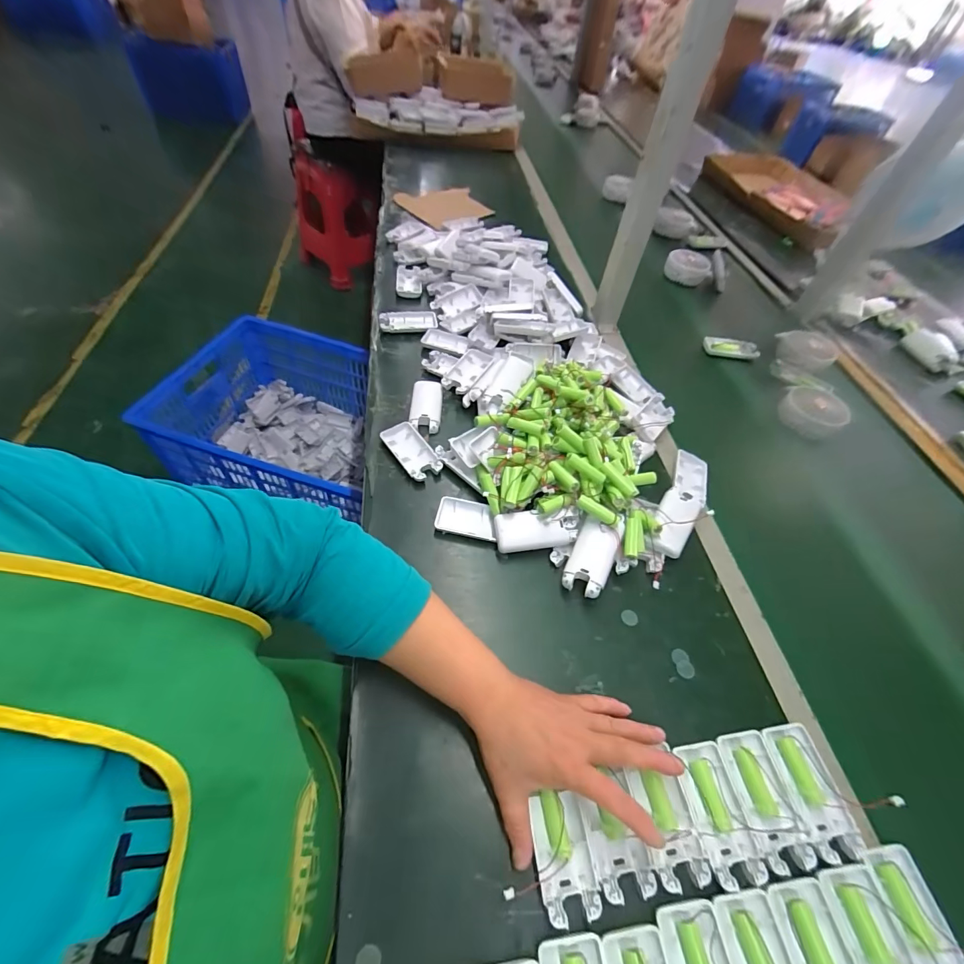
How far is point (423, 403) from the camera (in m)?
0.623
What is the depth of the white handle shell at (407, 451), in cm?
56.7
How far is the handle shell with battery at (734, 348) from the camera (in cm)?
77.2
